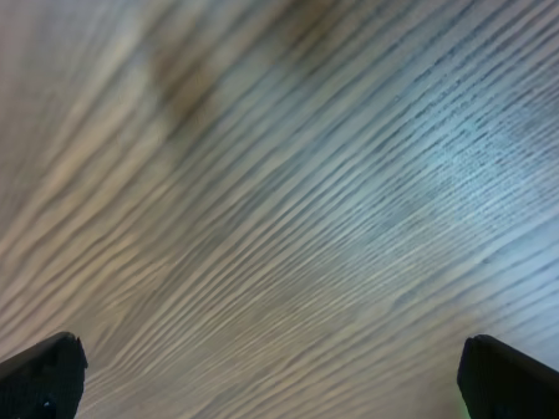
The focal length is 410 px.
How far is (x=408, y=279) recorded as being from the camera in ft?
0.635

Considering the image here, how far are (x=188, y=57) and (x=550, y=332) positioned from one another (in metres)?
0.223

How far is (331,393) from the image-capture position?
0.264 meters

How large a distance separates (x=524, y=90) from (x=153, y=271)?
17.3cm

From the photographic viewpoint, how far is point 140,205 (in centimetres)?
17.3

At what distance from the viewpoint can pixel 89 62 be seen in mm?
136

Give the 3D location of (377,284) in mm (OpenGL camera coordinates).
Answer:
(48, -36, -197)

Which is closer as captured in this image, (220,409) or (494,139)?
(494,139)

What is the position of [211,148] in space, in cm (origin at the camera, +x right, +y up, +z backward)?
(-2.6, 2.3, -15.4)

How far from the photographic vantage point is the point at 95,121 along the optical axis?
0.149 metres

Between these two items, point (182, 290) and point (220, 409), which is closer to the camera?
point (182, 290)

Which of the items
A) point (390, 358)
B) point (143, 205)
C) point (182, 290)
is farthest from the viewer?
point (390, 358)

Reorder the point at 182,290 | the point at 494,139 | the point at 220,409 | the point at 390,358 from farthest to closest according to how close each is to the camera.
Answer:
the point at 220,409, the point at 390,358, the point at 182,290, the point at 494,139

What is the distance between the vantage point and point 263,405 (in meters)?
0.279

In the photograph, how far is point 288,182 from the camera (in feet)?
0.533

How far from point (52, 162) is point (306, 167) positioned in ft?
0.338

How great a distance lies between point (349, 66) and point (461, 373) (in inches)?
3.77

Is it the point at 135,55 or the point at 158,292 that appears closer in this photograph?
the point at 135,55

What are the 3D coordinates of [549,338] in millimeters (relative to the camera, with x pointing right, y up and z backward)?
(145, -69, -218)

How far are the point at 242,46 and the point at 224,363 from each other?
190mm

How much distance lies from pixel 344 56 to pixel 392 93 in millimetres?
22

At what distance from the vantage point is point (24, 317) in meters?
0.229

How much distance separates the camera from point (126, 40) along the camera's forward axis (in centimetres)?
13.1
